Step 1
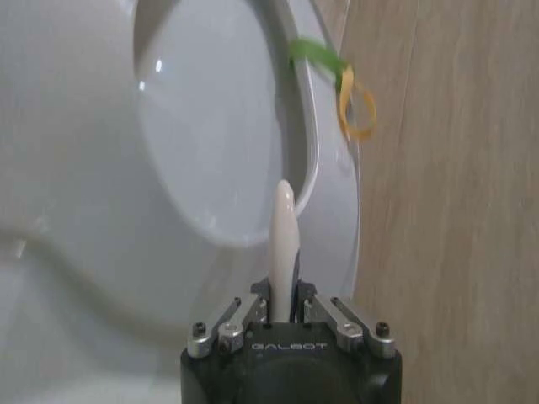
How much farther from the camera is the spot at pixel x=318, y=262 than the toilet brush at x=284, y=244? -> 12.6cm, approximately.
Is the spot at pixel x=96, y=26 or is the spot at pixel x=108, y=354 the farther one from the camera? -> The farther one is the spot at pixel x=108, y=354.
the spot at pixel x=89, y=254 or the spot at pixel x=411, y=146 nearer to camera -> It's the spot at pixel x=89, y=254.
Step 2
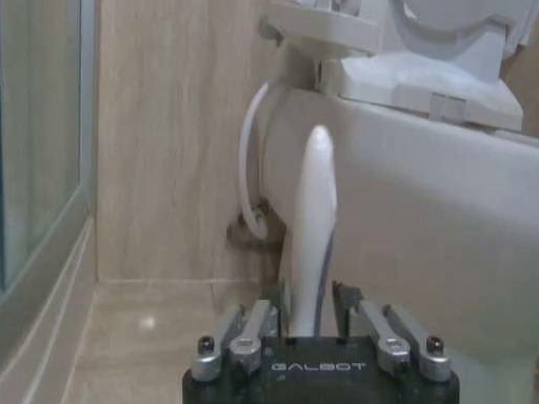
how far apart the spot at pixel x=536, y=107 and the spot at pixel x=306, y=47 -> I'd say 70.0cm.
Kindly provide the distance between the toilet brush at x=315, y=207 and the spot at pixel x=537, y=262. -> I'd say 28.2cm.
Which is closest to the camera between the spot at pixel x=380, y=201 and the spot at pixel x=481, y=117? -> The spot at pixel x=380, y=201.
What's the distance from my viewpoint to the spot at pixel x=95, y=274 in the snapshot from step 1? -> It's roughly 20.1cm from the lens.
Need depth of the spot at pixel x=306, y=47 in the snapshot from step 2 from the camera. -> It's roughly 56.1cm from the lens.
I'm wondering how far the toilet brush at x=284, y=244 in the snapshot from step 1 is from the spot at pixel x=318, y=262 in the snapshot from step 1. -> They're about 13.5cm apart.
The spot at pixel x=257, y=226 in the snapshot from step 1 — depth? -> Approximately 33.5cm.
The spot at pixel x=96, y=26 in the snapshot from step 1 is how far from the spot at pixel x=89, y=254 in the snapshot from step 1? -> Around 11.8cm.
